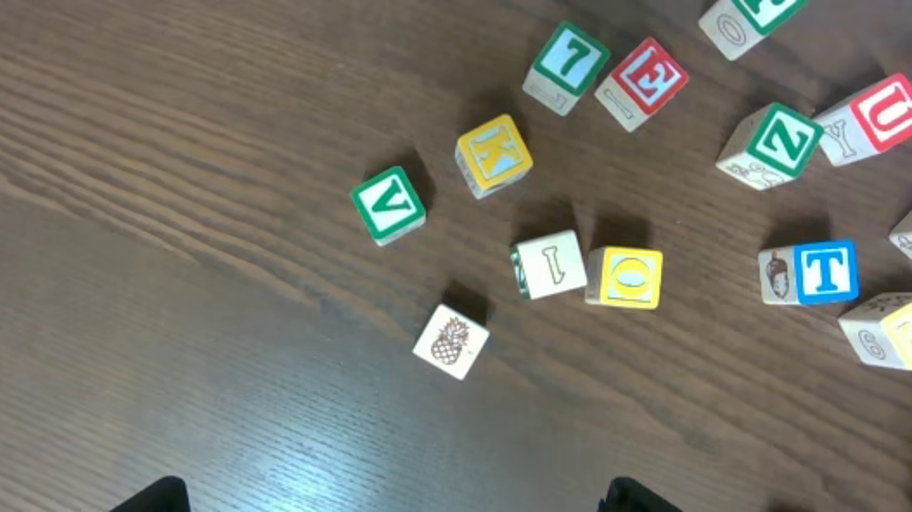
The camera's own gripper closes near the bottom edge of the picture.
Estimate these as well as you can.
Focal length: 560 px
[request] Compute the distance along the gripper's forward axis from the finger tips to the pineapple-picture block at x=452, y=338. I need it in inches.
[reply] 7.3 inches
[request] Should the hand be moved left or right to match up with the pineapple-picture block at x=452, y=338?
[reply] right
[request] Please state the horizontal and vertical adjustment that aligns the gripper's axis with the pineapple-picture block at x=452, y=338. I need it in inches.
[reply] 1.3 inches right and 2.7 inches down
